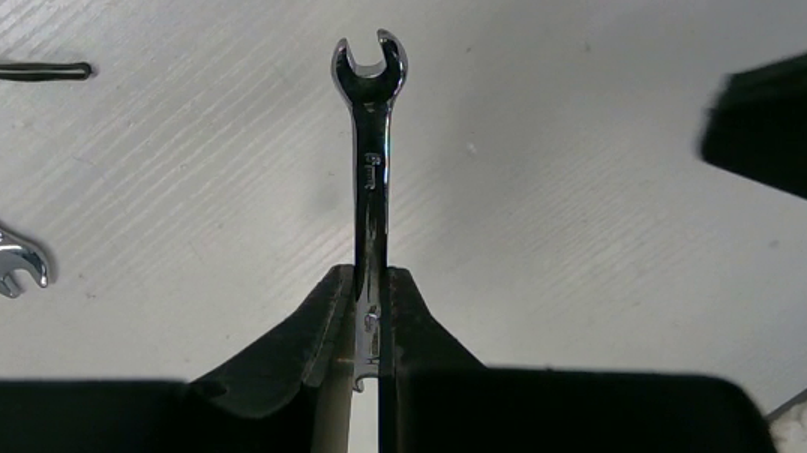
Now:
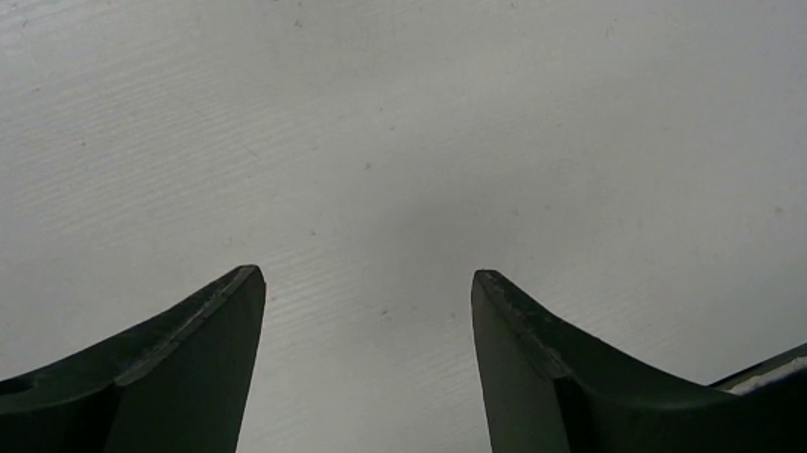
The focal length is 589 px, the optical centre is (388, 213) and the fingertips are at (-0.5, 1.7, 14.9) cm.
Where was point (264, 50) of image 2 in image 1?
[69, 334]
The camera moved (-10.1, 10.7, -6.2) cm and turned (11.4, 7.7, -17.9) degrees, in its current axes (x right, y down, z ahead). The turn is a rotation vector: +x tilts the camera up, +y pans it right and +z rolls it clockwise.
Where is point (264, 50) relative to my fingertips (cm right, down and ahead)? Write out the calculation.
Same point in image 1: (69, 334)
Lens distortion: small
Corrected for the turn = (69, 334) rotated by (-11.4, -7.7, 17.9) degrees = (-106, 343)
Shift in x = -106 - 264 = -370 px
Pixels from centre = -106 - 388 = -494 px
Depth = (focal length * move right - pixels from centre * move ahead) / shift = (589 * (-10.1) - (-494) * (-6.2)) / (-370) = (-5948.9 - 3062.8) / (-370) = -9011.7 / (-370) = 24.4 cm
Right of the camera = (x - centre x) * depth / focal length = (264 - 388) * 24.4 / 589 = -5.1 cm
Down from the camera = (y - centre y) * depth / focal length = (50 - 213) * 24.4 / 589 = -6.8 cm
Offset = (right, down, depth) - fingertips = (-5.1, -6.8, 24.4) - (-0.5, 1.7, 14.9) = (-4.6, -8.5, 9.5) cm
Between the fingers? no
